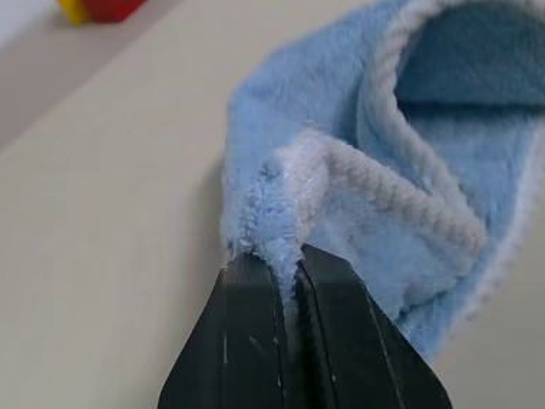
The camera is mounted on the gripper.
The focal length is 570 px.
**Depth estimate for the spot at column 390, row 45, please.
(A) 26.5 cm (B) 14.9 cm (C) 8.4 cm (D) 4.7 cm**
B

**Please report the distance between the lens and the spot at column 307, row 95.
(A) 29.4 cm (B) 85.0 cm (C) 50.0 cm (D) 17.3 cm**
D

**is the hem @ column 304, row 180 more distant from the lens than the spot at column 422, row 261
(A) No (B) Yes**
A

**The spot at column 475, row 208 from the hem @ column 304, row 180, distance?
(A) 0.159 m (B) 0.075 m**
B

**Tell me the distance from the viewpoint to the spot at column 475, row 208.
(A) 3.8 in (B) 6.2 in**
B

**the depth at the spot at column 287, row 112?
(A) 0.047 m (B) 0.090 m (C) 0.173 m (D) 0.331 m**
C

